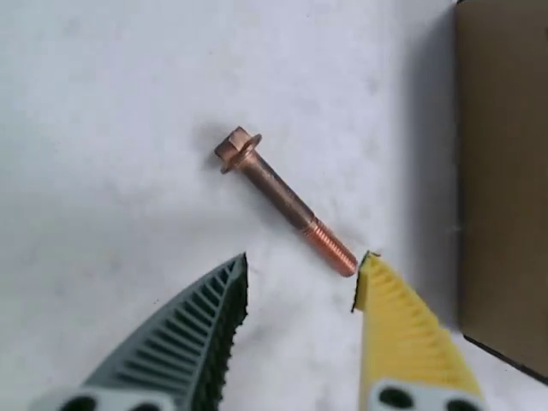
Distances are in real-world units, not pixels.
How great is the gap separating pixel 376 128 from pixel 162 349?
119 mm

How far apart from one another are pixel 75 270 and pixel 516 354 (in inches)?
6.57

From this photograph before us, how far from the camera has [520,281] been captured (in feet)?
0.462

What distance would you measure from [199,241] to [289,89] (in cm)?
7.0

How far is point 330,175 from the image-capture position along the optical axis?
0.159 m

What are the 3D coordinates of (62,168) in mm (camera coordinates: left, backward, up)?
(78, -142, 13)

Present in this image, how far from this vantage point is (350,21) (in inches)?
6.24

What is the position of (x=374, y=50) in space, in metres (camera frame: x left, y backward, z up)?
(-0.041, -0.161, 0.064)

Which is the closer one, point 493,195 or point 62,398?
point 62,398

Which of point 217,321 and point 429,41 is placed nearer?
point 217,321

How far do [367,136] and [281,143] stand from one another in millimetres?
37

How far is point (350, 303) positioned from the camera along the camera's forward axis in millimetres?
163

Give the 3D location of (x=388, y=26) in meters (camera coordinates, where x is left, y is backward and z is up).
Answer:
(-0.047, -0.161, 0.074)

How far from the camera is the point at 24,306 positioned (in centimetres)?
14.1

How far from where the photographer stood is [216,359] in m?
0.093

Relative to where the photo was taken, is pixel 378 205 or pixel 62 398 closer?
pixel 62 398

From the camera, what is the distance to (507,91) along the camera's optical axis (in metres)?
0.142

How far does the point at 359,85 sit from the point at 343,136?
0.022 m

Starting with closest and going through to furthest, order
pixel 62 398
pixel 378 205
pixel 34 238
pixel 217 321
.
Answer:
pixel 62 398 < pixel 217 321 < pixel 34 238 < pixel 378 205

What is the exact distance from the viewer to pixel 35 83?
140 mm

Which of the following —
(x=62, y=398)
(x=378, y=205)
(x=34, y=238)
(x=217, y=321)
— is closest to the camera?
(x=62, y=398)

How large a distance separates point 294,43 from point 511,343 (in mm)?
143

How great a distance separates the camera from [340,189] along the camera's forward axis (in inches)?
6.30
